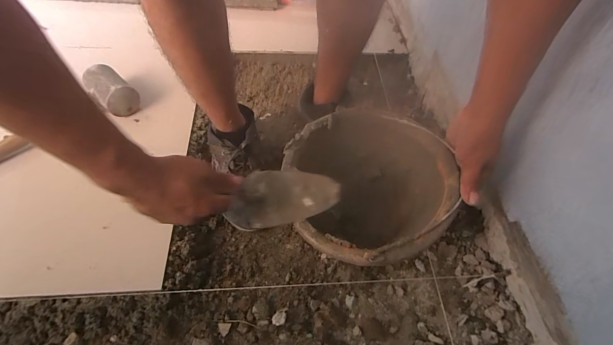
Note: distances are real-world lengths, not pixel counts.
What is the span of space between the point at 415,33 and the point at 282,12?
428 mm

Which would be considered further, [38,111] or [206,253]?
[206,253]

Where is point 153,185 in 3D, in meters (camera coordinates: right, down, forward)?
(-0.160, 0.013, 0.311)

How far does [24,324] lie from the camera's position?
42.5 centimetres

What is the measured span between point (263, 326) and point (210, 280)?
0.378 ft

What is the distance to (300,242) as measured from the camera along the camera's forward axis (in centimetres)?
54.2

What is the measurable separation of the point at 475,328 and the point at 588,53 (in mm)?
417

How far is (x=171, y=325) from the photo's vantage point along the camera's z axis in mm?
453

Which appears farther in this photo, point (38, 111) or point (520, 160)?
point (520, 160)

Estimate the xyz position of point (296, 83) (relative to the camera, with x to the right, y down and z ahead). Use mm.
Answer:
(-27, -228, 776)

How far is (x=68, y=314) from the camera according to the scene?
430 mm

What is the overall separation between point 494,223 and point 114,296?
0.62 meters

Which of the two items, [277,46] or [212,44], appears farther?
[277,46]

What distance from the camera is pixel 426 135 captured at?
46.9 centimetres

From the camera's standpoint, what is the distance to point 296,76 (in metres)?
0.79

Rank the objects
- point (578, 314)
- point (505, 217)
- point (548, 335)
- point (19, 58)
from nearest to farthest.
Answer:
point (19, 58), point (578, 314), point (548, 335), point (505, 217)

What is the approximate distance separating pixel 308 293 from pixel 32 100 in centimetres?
42.7

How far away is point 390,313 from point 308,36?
861mm

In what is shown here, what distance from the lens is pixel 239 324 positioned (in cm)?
46.6

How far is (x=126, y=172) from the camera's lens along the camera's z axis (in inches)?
11.52

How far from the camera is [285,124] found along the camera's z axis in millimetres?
700

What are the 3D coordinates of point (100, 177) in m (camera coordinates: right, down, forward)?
(-0.201, 0.005, 0.288)

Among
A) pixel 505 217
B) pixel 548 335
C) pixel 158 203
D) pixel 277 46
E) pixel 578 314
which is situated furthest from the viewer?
pixel 277 46
